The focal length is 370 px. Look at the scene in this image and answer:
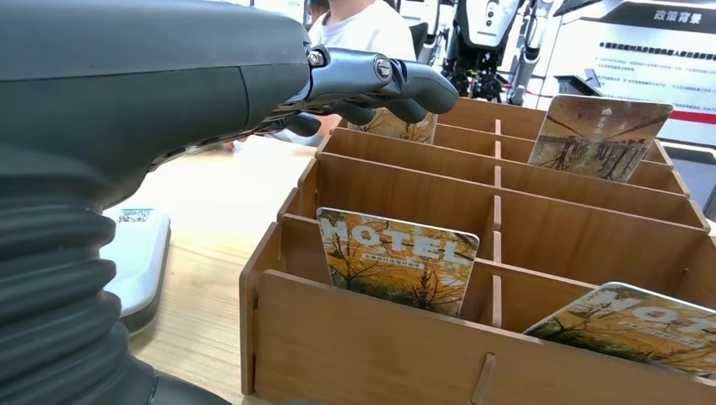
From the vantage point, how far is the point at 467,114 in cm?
24.7

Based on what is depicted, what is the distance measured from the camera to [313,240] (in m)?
0.17

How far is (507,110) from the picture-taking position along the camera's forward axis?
0.24 m
